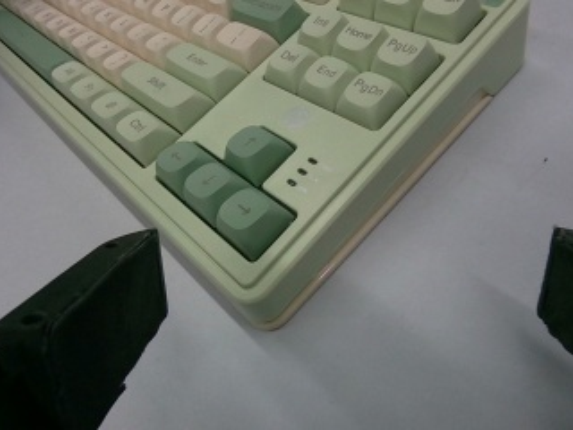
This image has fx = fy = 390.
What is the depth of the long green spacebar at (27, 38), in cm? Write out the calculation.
Real size ≈ 1.7 cm
Endpoints: (16, 52), (35, 30)
Size in the image = sqrt((35 - 16)^2 + (52 - 30)^2) = 29 px
Distance from the camera = focal length * real size / size in the image = 390 * 1.7 / 29 = 22.9 cm
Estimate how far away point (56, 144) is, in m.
0.20
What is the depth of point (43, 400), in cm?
5.8
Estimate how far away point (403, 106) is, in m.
0.13
